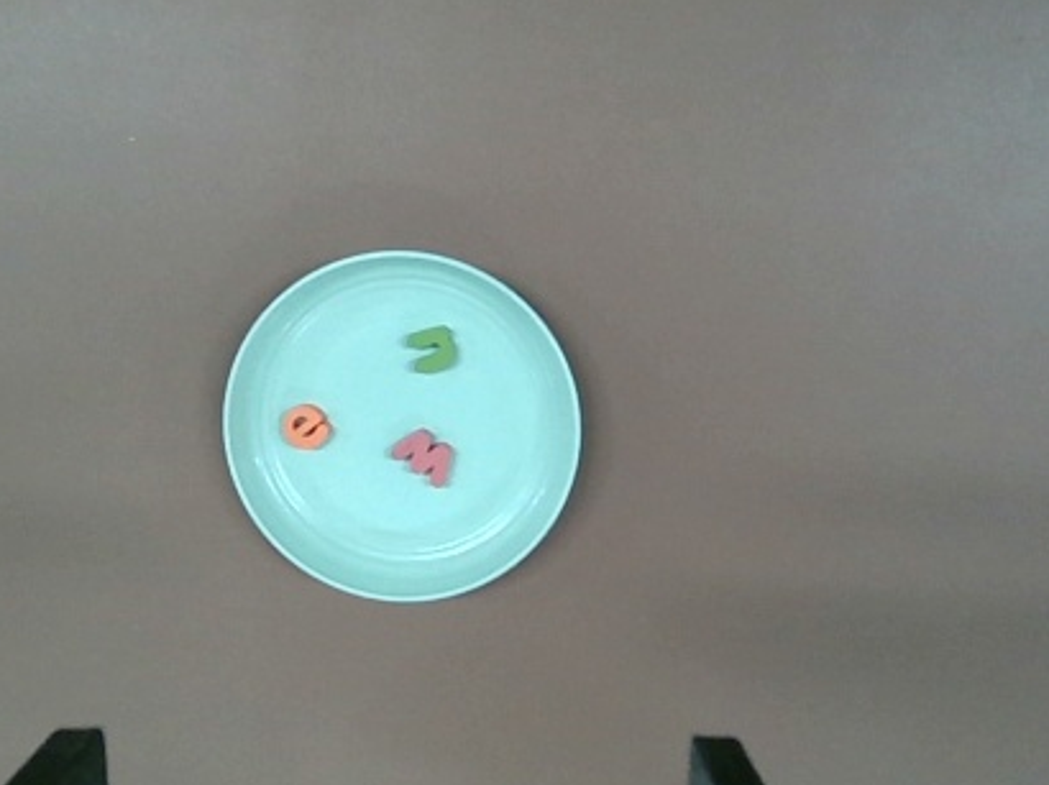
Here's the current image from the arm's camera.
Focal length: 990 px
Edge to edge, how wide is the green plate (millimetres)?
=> 200
